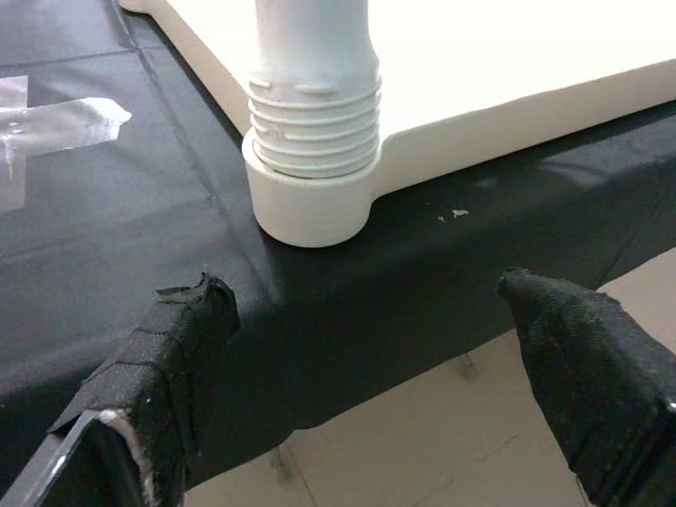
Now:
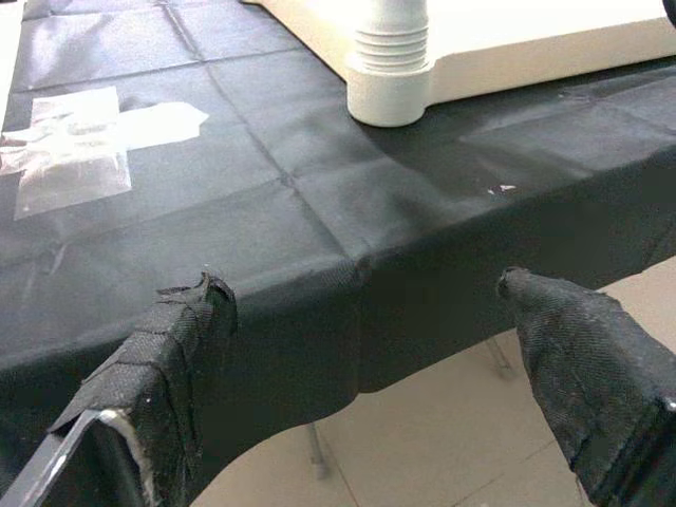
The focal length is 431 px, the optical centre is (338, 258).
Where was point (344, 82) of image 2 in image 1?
hidden
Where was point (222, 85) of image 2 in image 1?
[154, 77]
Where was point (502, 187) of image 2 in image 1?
[454, 212]
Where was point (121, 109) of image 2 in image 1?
[32, 102]
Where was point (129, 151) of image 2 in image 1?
[32, 156]
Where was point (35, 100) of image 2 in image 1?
out of view
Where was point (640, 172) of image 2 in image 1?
[604, 194]
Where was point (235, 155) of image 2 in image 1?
[157, 165]
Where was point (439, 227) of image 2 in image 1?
[383, 259]
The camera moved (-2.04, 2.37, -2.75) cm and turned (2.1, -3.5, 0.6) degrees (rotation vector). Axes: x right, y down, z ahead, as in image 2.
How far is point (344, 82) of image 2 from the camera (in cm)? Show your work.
In image 1: hidden, so can't triangulate
Depth by eye ≈ 35.0 cm
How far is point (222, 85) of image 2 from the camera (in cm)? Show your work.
In image 1: (154, 77)
Lens distortion: small
Without the rotation = (154, 77) rotated by (-2.1, 3.5, -0.6) degrees = (185, 101)
Parallax in x = 185 − 222 = -37 px
Pixels from centre = 185 − 338 = -153 px
Depth = (focal length × move right − pixels from centre × move ahead) ÷ parallax = (431 × (-2.04) − (-153) × (-2.75)) ÷ (-37) = (-879.24 − 420.75) ÷ (-37) = -1299.99 ÷ (-37) = 35.1 cm
